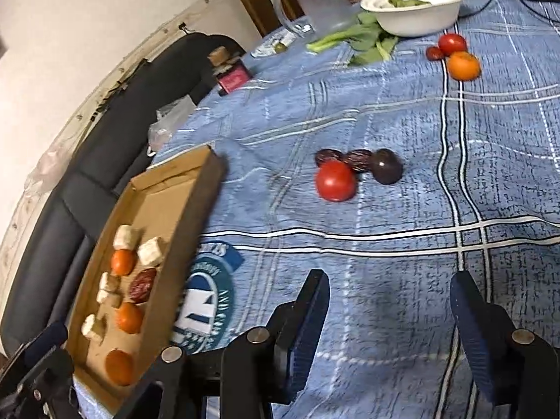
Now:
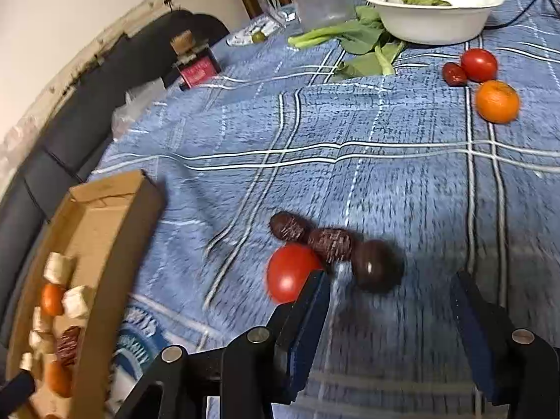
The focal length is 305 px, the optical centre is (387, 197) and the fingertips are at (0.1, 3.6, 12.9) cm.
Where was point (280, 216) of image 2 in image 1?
[321, 151]
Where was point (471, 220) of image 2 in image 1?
[444, 133]
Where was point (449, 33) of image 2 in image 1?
[430, 25]
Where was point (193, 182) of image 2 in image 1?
[249, 150]
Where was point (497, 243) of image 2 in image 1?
[459, 140]
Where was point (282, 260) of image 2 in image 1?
[325, 171]
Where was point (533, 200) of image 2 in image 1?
[486, 119]
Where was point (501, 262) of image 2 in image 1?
[462, 149]
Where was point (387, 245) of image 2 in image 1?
[391, 151]
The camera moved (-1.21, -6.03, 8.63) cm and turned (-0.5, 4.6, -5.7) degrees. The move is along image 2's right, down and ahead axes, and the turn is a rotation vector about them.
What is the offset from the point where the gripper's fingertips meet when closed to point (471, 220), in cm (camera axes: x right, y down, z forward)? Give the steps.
In image 1: (444, 133)
Lens distortion: small
Corrected for the turn = (444, 133) rotated by (0.5, -4.6, 5.7) degrees = (425, 136)
Disparity in y = 136 - 220 = -84 px
Pixels from centre = 136 - 197 = -61 px
Depth = (focal length × move down - pixels from centre × move ahead) / disparity = (305 × (-6.03) - (-61) × 8.63) / (-84) = (-1839.15 - (-526.43)) / (-84) = -1312.72 / (-84) = 15.6 cm
Right of the camera = (x - centre x) × depth / focal length = (471 - 387) × 15.6 / 305 = 4.3 cm
Down from the camera = (y - centre y) × depth / focal length = (220 - 197) × 15.6 / 305 = 1.2 cm
Offset = (right, down, depth) - fingertips = (4.3, 1.2, 15.6) - (0.1, 3.6, 12.9) = (4.2, -2.4, 2.7) cm
Would closing now pinch that exact spot? no
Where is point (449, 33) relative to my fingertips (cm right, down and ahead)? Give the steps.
In image 1: (430, 25)
Lens distortion: too large to triangulate
Depth ≈ 26.3 cm
Right of the camera ≈ 6.0 cm
Down from the camera ≈ -16.0 cm
Offset = (right, down, depth) - fingertips = (6.0, -16.0, 26.3) - (0.1, 3.6, 12.9) = (5.9, -19.6, 13.4) cm
Would closing now pinch that exact spot? no
